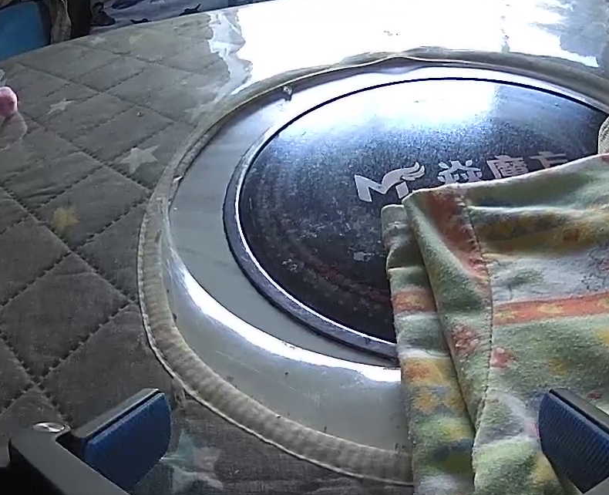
| measured depth of pixel x=606, y=226 (mm) | 199 |
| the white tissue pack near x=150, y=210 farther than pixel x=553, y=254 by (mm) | no white tissue pack in this image |
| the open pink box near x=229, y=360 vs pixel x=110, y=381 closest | no open pink box in view |
| the shiny black round hotplate near x=344, y=208 z-depth (mm) | 265 |
| depth reading for pixel x=354, y=138 (mm) | 313 |
